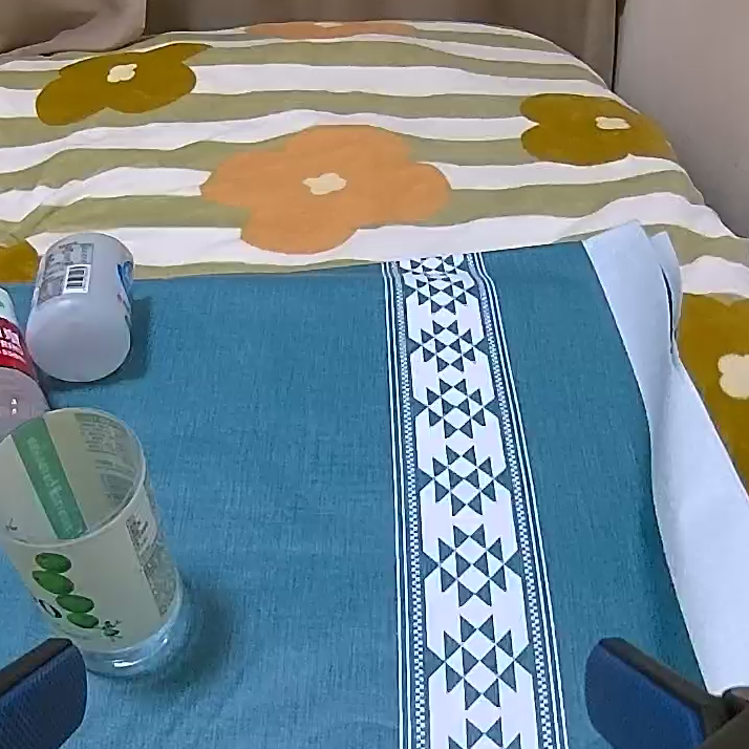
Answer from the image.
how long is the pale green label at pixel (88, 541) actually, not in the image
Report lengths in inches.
I'd guess 3.6 inches.
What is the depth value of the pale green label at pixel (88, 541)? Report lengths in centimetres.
25.2 centimetres or so.
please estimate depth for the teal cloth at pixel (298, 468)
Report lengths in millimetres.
Approximately 399 millimetres.
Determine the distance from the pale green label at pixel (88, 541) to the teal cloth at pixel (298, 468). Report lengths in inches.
6.4 inches
